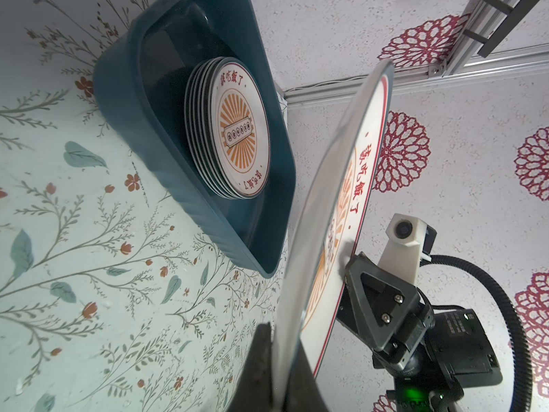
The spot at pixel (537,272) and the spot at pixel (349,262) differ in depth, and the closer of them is the spot at pixel (349,262).
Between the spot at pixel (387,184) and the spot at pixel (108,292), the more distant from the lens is the spot at pixel (387,184).
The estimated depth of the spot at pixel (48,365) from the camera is 0.17 m.
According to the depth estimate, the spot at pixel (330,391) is 0.75 m from the camera.
